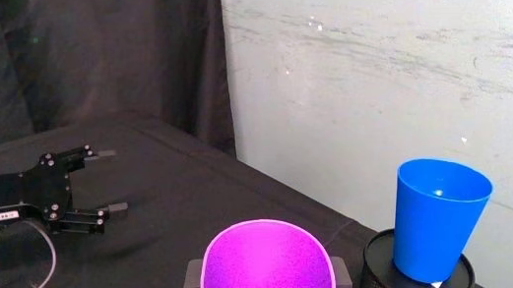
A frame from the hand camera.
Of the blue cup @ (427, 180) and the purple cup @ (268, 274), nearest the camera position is the purple cup.
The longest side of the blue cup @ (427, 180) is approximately 0.095m.
